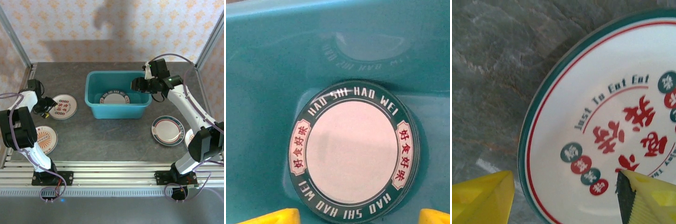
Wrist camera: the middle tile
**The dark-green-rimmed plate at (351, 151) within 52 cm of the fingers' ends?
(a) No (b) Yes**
b

